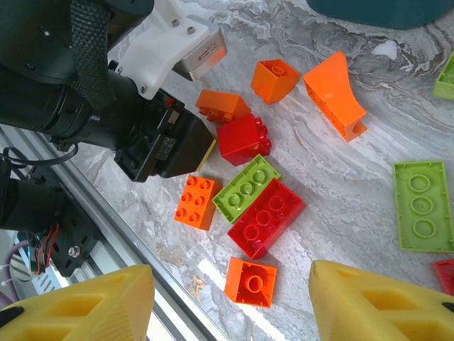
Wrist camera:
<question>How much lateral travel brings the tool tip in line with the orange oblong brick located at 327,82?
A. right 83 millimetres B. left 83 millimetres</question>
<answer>A</answer>
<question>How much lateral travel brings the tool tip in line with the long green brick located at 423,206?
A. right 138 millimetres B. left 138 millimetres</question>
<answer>A</answer>
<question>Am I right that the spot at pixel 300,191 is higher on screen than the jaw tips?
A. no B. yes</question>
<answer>B</answer>
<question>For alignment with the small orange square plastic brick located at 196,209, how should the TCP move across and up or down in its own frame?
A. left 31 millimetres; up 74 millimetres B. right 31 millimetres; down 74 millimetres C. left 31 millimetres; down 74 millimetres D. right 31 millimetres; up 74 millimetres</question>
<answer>C</answer>
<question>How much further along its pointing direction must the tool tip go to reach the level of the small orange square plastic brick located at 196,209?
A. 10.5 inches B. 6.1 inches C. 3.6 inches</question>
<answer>B</answer>
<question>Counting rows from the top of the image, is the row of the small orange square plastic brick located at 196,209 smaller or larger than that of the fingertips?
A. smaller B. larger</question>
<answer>A</answer>
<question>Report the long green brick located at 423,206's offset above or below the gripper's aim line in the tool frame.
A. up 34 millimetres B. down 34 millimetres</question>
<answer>B</answer>
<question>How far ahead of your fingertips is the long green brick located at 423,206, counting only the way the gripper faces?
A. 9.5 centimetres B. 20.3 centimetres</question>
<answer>A</answer>
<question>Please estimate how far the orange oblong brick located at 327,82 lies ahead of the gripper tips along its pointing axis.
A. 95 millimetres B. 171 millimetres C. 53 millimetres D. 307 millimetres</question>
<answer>B</answer>
